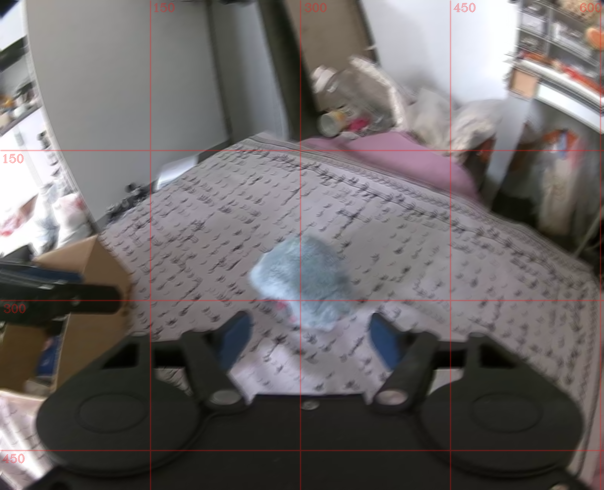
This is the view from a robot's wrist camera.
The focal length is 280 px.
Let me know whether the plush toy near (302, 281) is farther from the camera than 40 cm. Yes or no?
No.
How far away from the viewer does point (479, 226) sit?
33.7 cm.
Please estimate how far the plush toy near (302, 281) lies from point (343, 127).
53.6 cm.
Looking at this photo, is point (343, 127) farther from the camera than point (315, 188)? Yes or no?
Yes.
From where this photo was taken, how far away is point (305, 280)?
24.1 cm.
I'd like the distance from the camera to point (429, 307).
27.1 cm.
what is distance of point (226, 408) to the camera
5.1 cm.
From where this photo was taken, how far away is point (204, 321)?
29.3 cm.
